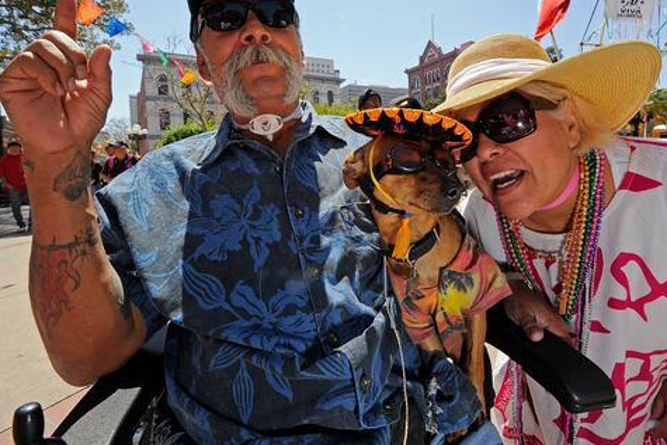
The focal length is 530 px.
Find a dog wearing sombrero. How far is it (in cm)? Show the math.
Position in the image: (427, 232)
Edge pixels: (388, 108), (483, 406)
Apparent span = √((483 − 388)² + (406 − 108)²) = 313 px
Physical span ≈ 42.7 cm
Distance from the camera = focal length × physical span / apparent span = 530 × 42.7 / 313 = 72.3 cm
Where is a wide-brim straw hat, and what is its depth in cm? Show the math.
Position in the image: (576, 73)
Edge pixels: (450, 70), (657, 76)
Apparent span = √((657 − 450)² + (76 − 70)²) = 207 px
Physical span ≈ 30.5 cm
Distance from the camera = focal length × physical span / apparent span = 530 × 30.5 / 207 = 78.1 cm
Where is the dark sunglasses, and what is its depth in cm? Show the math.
Position in the image: (240, 11)
Edge pixels: (198, 18), (296, 11)
Apparent span = √((296 − 198)² + (18 − 11)²) = 98 px
Physical span ≈ 15.4 cm
Distance from the camera = focal length × physical span / apparent span = 530 × 15.4 / 98 = 83.3 cm
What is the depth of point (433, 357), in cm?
74.8
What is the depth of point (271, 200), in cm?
75.1
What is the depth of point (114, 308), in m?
0.67
